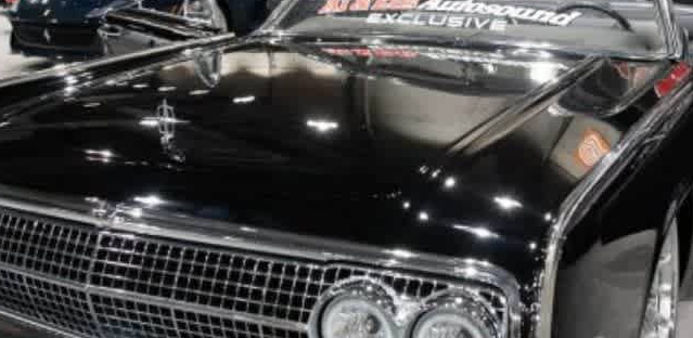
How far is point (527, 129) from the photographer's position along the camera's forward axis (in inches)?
81.6

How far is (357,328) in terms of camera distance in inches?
68.6

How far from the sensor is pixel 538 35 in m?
2.98

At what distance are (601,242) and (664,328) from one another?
1.06m

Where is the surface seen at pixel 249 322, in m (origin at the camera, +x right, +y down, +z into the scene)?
(-0.16, 0.26, 1.79)

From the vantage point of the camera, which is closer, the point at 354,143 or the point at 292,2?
the point at 354,143

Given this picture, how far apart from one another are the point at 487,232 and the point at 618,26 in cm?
155

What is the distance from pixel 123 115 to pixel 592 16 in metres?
1.50

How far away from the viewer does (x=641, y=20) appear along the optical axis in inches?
119

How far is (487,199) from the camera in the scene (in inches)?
68.1

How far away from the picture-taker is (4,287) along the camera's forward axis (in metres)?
2.12

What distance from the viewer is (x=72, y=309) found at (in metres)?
2.00

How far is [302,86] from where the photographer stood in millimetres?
2512

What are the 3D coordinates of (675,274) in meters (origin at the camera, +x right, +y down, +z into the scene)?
(0.86, 0.28, 2.75)

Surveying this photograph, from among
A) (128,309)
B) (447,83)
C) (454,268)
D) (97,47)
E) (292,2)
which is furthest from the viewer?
(97,47)

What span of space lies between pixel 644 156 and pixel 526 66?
24.6 inches

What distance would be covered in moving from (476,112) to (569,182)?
0.43 m

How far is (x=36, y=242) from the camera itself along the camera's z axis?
2.02m

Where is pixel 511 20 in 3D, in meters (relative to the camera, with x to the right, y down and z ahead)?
(0.47, -0.43, 3.06)

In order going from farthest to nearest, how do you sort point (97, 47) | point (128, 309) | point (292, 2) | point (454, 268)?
point (97, 47) > point (292, 2) > point (128, 309) > point (454, 268)

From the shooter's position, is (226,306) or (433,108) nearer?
(226,306)

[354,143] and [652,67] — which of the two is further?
[652,67]

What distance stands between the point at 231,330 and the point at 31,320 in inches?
19.4
